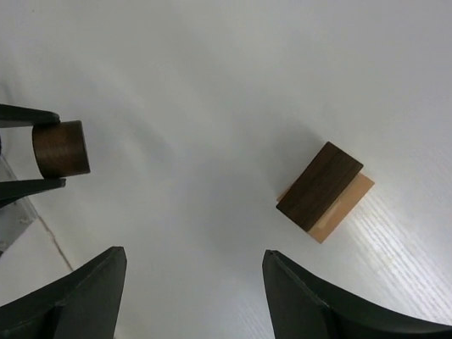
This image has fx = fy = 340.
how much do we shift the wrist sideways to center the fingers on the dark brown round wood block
8.1 cm left
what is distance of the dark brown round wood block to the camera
20.3 cm
